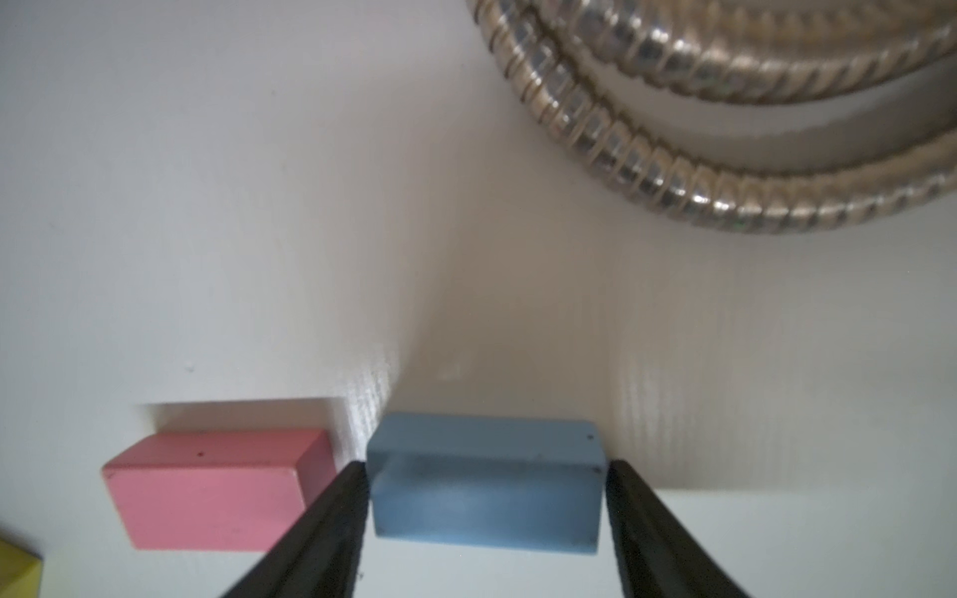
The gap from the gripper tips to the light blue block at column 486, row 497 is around 1.1 centimeters.
